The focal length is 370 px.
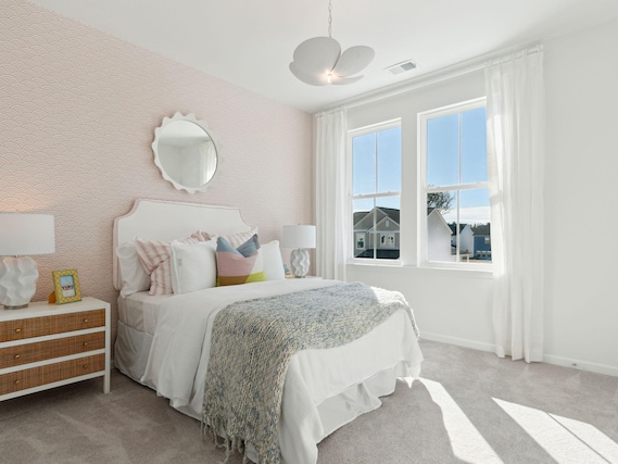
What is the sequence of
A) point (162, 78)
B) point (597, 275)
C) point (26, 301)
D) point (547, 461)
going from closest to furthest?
point (547, 461) → point (26, 301) → point (597, 275) → point (162, 78)

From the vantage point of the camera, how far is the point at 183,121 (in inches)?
143

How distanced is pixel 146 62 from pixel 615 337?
4522 mm

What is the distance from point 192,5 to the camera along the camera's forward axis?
2746 millimetres

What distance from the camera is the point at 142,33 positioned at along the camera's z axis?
312cm

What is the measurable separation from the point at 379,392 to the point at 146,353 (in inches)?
66.1

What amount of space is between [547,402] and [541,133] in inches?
83.6

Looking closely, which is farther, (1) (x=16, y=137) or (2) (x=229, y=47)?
(2) (x=229, y=47)

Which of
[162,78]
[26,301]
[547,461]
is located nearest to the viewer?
[547,461]

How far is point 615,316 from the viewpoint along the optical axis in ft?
9.36

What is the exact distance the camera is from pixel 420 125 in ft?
13.4

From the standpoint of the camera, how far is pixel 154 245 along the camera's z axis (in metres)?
3.10

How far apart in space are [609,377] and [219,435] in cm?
290

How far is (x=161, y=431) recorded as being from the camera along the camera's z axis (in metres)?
2.09

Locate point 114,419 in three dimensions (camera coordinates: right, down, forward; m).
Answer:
(-1.15, 1.11, 2.24)

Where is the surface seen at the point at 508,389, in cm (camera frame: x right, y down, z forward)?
(141, 111, 261)

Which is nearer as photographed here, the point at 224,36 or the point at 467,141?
the point at 224,36

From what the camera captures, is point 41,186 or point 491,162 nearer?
point 41,186

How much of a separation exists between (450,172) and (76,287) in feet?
11.6

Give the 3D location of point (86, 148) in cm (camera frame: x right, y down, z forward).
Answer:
(-178, -67, 303)

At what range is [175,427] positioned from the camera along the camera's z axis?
2137 millimetres

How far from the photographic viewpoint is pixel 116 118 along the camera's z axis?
3.20 m

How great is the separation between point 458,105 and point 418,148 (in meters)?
0.57
